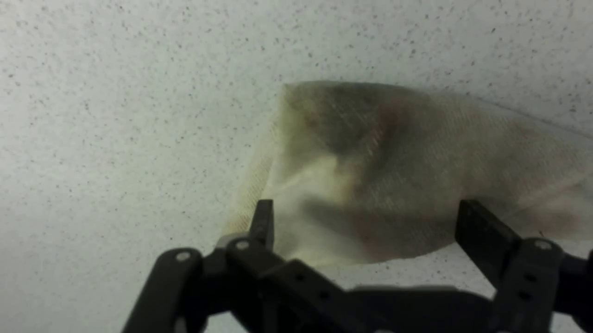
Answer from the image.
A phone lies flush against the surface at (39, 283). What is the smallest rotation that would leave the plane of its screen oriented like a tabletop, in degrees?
0
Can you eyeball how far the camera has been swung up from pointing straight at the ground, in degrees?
29
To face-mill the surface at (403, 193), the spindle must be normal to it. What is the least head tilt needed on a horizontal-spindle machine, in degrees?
75
